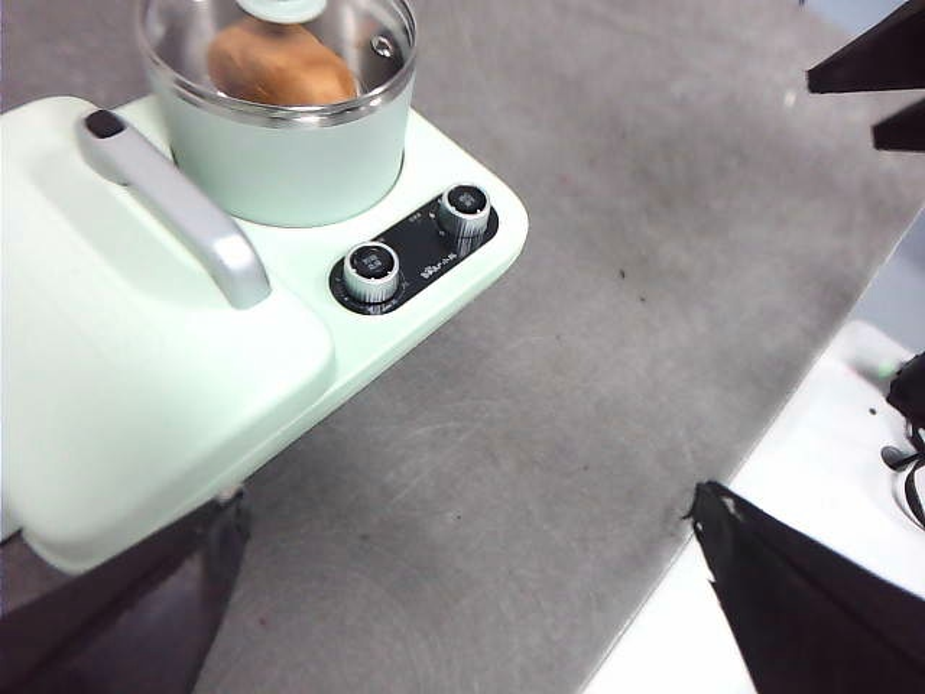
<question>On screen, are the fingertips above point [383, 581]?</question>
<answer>Yes.</answer>
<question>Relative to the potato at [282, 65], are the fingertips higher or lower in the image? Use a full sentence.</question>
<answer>In the image, the fingertips appear lower than the potato at [282, 65].</answer>
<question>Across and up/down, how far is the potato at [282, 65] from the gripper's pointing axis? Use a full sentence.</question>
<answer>To line the gripper up with the potato at [282, 65] in its own frame, it should move 11.0 cm to the left and 9.0 cm up.</answer>
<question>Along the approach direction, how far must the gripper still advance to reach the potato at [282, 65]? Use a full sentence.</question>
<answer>For the fingertips to be even with the potato at [282, 65], the arm must advance 30.3 cm.</answer>
